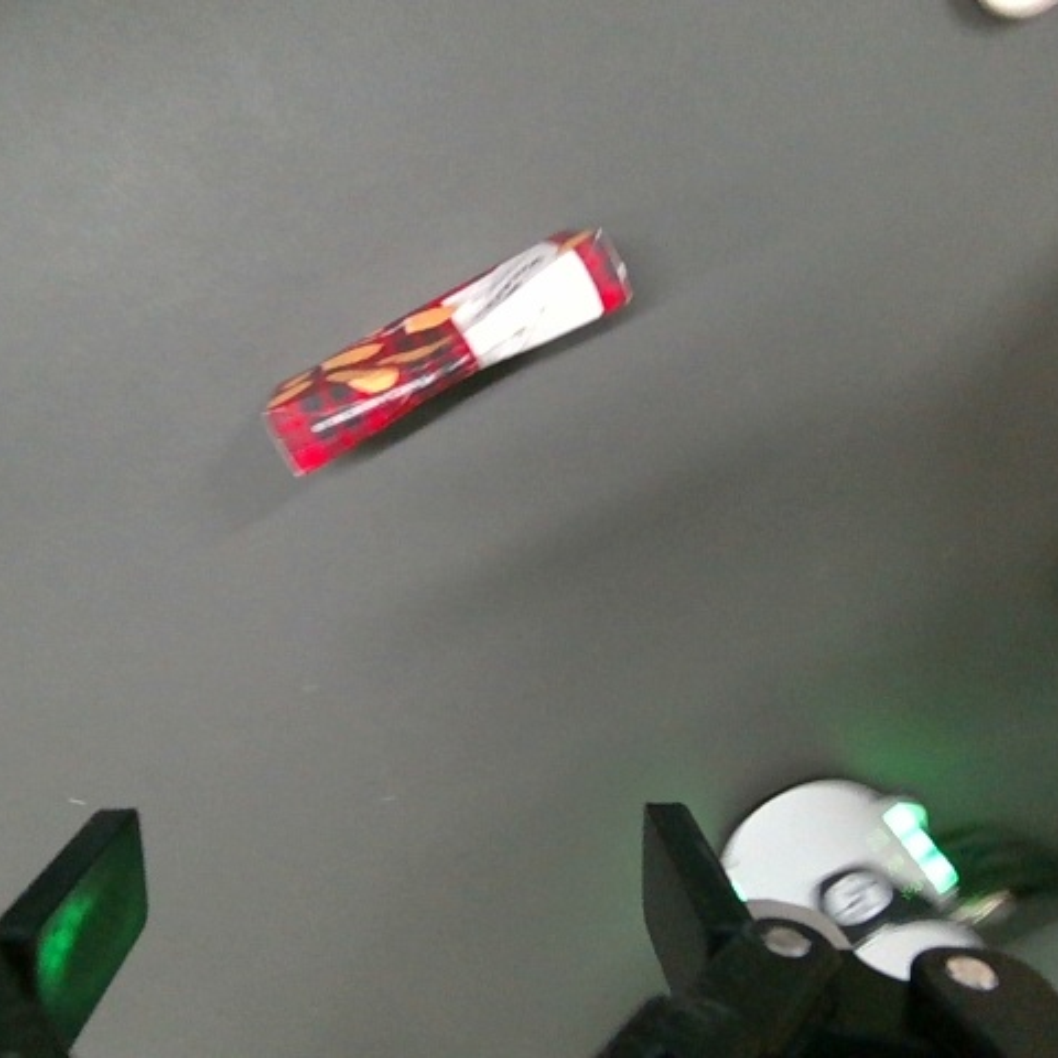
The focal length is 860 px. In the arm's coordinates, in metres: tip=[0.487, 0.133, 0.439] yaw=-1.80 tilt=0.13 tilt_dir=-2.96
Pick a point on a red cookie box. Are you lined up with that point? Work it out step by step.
Red cookie box: pixel (448, 349)
Where the gripper would land: (393, 434)
Gap right in the image ~ 0.031 m
Gap up in the image ~ 0.064 m
Image right, in the arm's axes = (cos(yaw), sin(yaw)) = (cos(-1.80), sin(-1.80)) = (-0.227, -0.974)
Image up, in the arm's axes = (-sin(yaw), cos(yaw)) = (0.974, -0.227)
Move = gap right * image right + gap up * image up = 0.031 * (-0.227, -0.974) + 0.064 * (0.974, -0.227) = (0.055, -0.045) m
Goal = tip + move = (0.487, 0.133) + (0.055, -0.045) = (0.542, 0.088) m
Distance to move = sqrt(0.055**2 + (-0.045)**2) = 0.071 m
Lined up (within 0.02 m)? 0.071 >= 0.02, so no
